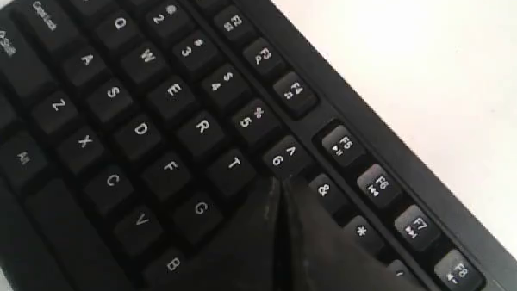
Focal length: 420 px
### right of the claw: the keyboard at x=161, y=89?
No.

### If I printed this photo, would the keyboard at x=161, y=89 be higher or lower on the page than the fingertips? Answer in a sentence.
The keyboard at x=161, y=89 is higher in the photo.

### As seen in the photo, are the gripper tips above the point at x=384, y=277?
Yes.

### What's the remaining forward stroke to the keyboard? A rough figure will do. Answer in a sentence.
Moving straight along its axis, the tool tip reaches the level of the keyboard after 6 centimetres.

